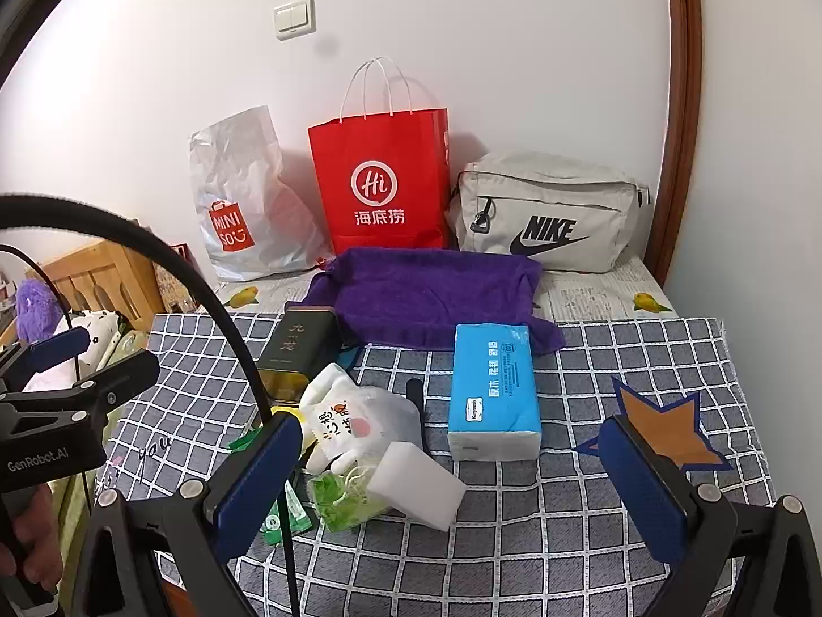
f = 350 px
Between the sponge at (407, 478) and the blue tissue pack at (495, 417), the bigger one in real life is the blue tissue pack.
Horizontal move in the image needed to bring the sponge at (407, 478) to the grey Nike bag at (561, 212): right.
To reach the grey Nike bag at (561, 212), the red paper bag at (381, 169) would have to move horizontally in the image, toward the right.
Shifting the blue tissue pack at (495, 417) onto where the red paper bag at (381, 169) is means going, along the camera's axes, 15.9 cm left, 34.4 cm up and 23.9 cm forward.
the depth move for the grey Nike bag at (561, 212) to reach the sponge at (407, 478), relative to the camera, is closer
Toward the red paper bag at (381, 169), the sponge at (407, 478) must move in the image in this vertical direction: up.
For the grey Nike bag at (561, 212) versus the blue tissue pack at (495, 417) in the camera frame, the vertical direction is up.
